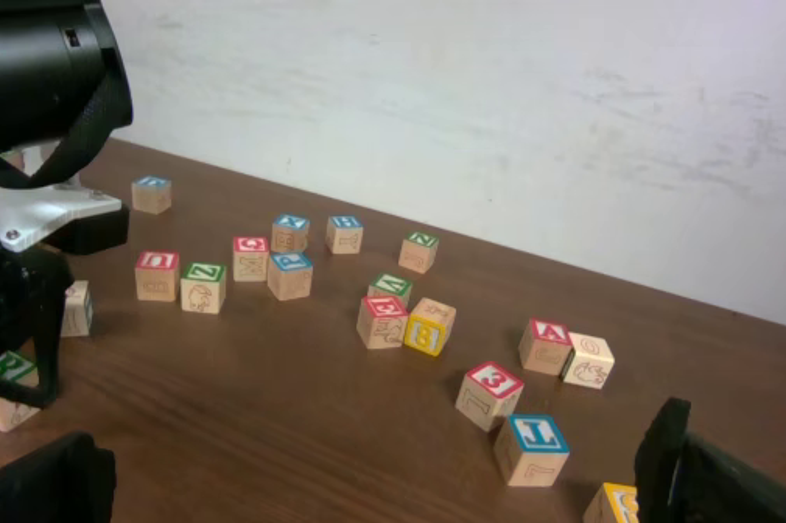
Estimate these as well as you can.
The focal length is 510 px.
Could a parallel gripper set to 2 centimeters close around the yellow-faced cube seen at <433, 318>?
nope
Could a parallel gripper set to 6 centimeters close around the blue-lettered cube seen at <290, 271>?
yep
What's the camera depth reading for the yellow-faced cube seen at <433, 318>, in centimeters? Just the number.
40.0
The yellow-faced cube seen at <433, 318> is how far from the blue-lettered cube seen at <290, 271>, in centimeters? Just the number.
12.8
